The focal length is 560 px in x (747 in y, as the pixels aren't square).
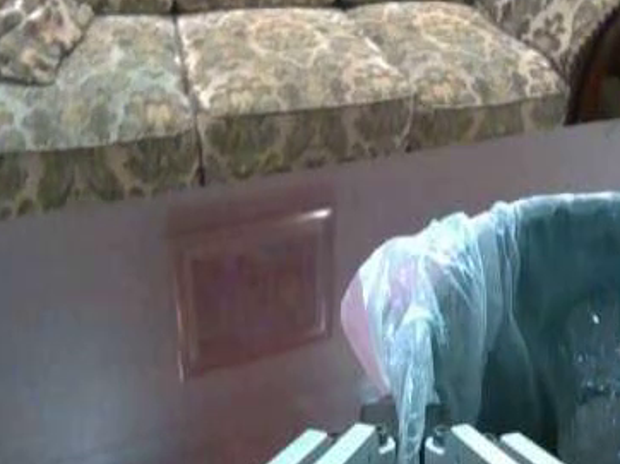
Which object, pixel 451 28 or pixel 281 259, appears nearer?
pixel 281 259

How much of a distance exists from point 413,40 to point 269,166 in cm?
59.8

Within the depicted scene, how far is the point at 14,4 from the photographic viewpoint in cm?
140.3

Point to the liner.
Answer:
[418,315]

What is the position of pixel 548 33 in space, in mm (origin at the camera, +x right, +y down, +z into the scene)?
(744, -465, 1654)

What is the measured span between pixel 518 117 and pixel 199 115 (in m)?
0.875

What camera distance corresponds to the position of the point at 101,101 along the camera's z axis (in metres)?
1.318

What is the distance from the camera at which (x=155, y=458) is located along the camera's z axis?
621 mm

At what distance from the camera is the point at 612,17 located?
1.566 m

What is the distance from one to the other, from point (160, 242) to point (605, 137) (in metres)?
0.956

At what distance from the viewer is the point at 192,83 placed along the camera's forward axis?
1.427 m

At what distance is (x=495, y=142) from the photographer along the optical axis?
1172 mm

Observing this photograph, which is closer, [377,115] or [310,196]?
[310,196]

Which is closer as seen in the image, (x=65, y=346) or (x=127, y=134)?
(x=65, y=346)

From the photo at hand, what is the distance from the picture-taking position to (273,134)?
137.3 centimetres

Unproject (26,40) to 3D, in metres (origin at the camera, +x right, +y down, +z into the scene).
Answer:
(-0.651, -0.335, 1.372)

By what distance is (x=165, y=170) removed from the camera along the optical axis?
52.74 inches

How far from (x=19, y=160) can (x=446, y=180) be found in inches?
35.26
